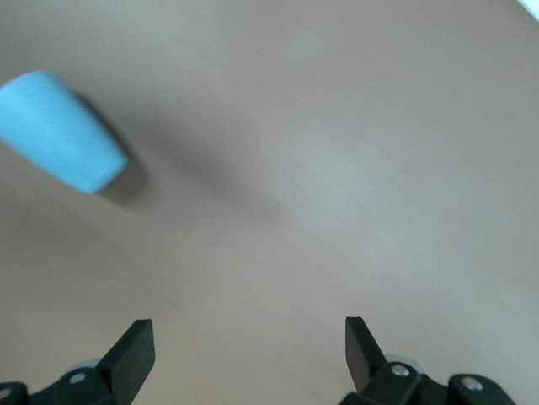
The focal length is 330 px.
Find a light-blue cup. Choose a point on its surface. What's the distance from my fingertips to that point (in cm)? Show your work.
Where the fingertips would meet: at (250, 322), depth ≈ 16.4 cm
Light-blue cup: at (47, 124), depth ≈ 27.8 cm
Ahead = object depth - fingertip depth = 27.8 - 16.4 = 11.4 cm
Right of the fingertips ≈ -18.2 cm
Down from the fingertips ≈ -12.8 cm
Straight-line distance = sqrt(ahead^2 + right^2 + down^2) = sqrt(11.4^2 + (-18.2)^2 + (-12.8)^2) = 25.0 cm
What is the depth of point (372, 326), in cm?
41.0
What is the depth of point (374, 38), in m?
0.344
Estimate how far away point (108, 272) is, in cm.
38.4
